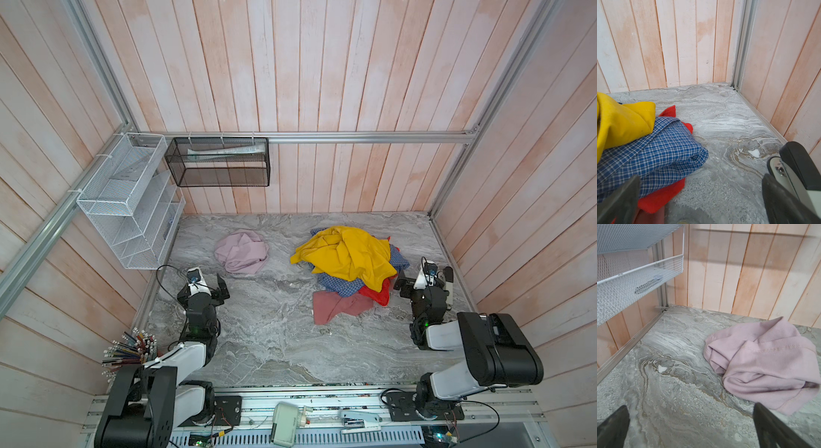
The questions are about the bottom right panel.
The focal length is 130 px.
[request] Compute the distance along the gripper's forward axis from the finger tips to the cloth at pixel column 765, row 367. Tell me briefly.
[reply] Something like 99 millimetres.
[request] The gripper needs to line up with the cloth at pixel column 765, row 367; what side-to-side move does that take? Tell me briefly.
[reply] Should be 123 millimetres to the right.
